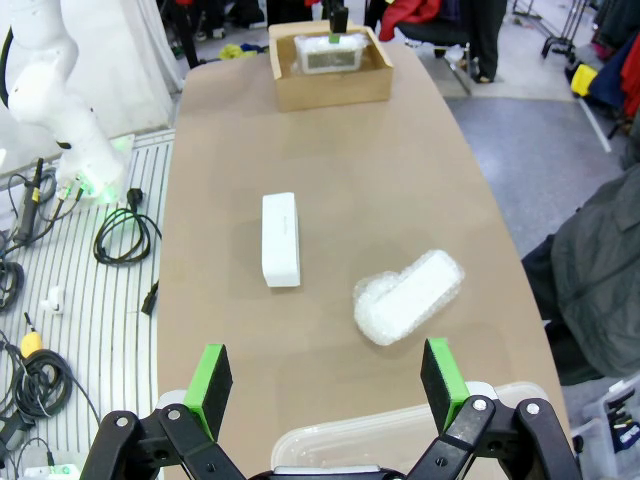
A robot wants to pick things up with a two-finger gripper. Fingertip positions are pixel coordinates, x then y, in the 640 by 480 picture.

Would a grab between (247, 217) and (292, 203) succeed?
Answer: No

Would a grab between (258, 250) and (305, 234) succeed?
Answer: Yes

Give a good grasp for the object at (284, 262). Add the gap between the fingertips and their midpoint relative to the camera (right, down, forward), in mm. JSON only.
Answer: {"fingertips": [[259, 242], [306, 238]], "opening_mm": 69, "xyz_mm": [-56, -11, 537]}

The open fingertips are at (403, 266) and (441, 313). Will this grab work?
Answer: Yes

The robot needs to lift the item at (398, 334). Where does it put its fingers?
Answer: [[388, 271], [436, 316]]

